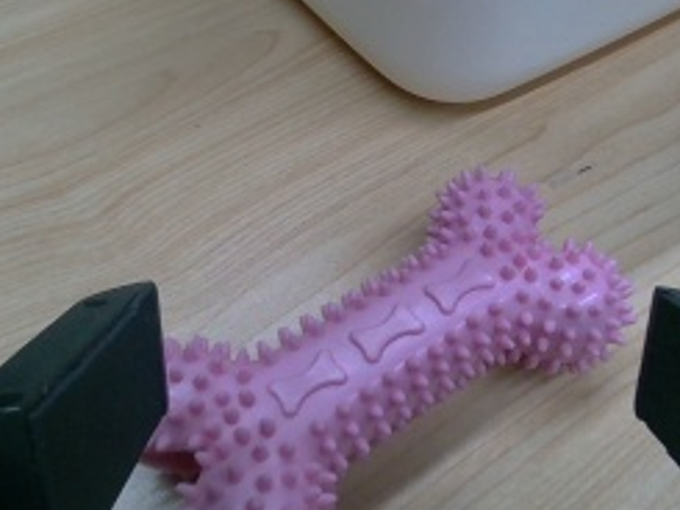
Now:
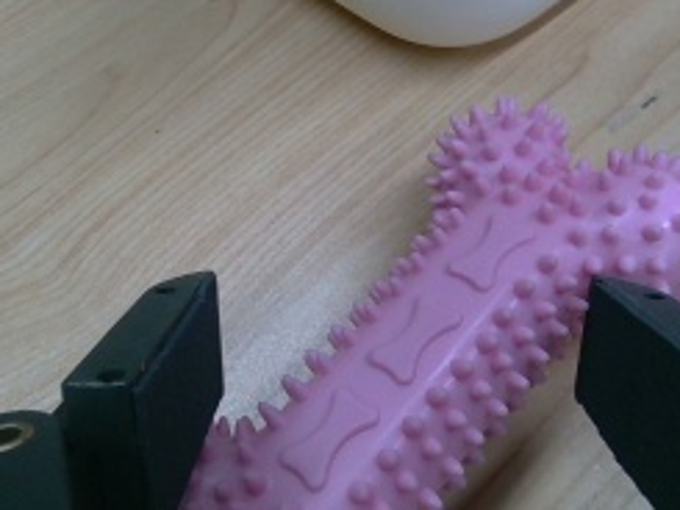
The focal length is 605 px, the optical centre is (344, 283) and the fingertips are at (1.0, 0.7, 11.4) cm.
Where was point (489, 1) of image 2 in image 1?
[476, 72]
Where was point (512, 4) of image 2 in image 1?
[493, 77]
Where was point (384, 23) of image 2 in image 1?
[391, 75]
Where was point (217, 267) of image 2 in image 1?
[226, 235]
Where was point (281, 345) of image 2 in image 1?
[275, 302]
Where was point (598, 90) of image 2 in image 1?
[547, 154]
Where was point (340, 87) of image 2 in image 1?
[347, 116]
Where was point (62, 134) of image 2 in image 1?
[120, 114]
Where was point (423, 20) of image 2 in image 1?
[422, 78]
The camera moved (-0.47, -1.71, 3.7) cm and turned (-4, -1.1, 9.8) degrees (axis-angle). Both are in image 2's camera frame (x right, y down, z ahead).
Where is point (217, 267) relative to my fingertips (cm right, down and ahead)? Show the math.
In image 1: (226, 235)
Lens distortion: small
Corrected for the turn = (226, 235) rotated by (4, 1.1, -9.8) degrees = (227, 213)
Shift in y = 213 - 267 = -54 px
Pixels from centre = 213 - 283 = -70 px
Depth = (focal length × move down - pixels from centre × move ahead) / shift = (605 × (-1.71) - (-70) × 3.7) / (-54) = (-1034.55 - (-259)) / (-54) = -775.55 / (-54) = 14.4 cm
Right of the camera = (x - centre x) × depth / focal length = (217 - 344) × 14.4 / 605 = -3.0 cm
Down from the camera = (y - centre y) × depth / focal length = (267 - 283) × 14.4 / 605 = -0.4 cm
From the fingertips = (right, down, depth) - fingertips = (-3.0, -0.4, 14.4) - (1.0, 0.7, 11.4) = (-4.0, -1.1, 3.0) cm
Would closing now pinch that exact spot? no
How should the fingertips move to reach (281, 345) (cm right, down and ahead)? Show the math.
In image 1: (275, 302)
Lens distortion: small
Corrected for the turn = (275, 302) rotated by (4, 1.1, -9.8) degrees = (287, 270)
Shift in y = 270 - 345 = -75 px
Pixels from centre = 270 - 283 = -13 px
Depth = (focal length × move down - pixels from centre × move ahead) / shift = (605 × (-1.71) - (-13) × 3.7) / (-75) = (-1034.55 - (-48.1)) / (-75) = -986.45 / (-75) = 13.2 cm
Right of the camera = (x - centre x) × depth / focal length = (281 - 344) × 13.2 / 605 = -1.4 cm
Down from the camera = (y - centre y) × depth / focal length = (345 - 283) × 13.2 / 605 = 1.4 cm
From the fingertips = (right, down, depth) - fingertips = (-1.4, 1.4, 13.2) - (1.0, 0.7, 11.4) = (-2.4, 0.7, 1.8) cm
Would closing now pinch that exact spot? maybe
